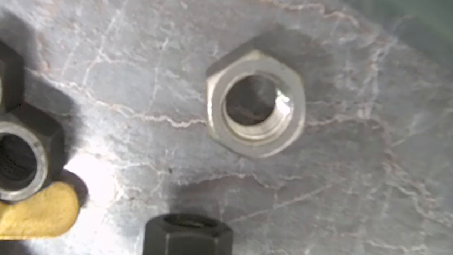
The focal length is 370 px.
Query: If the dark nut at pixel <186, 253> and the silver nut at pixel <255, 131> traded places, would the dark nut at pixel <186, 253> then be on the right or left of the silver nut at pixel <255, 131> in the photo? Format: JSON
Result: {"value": "right"}
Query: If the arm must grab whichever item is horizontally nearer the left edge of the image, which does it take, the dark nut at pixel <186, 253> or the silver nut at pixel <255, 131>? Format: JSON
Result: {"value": "the dark nut"}
